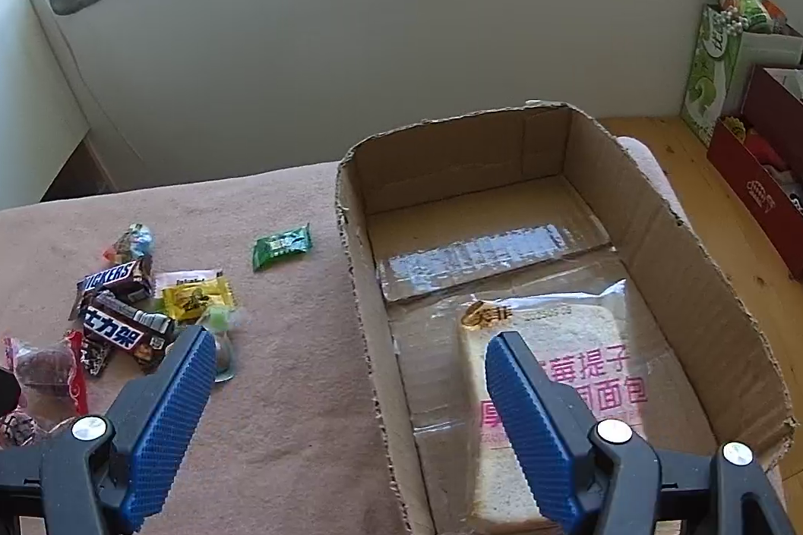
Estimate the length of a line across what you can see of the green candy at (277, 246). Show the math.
True size ≈ 4.4 cm
Edges: (252, 256), (310, 234)
Size in pixels = √((310 - 252)² + (256 - 234)²) = 62 px
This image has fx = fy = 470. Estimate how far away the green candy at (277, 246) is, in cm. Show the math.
Distance = focal length · true size / size in pixels = 470 · 4.4 / 62 = 33.4 cm
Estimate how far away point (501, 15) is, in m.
0.656
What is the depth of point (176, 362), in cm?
9.4
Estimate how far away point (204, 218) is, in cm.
36.8
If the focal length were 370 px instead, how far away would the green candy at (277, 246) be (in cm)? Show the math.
Distance = focal length · true size / size in pixels = 370 · 4.4 / 62 = 26.3 cm
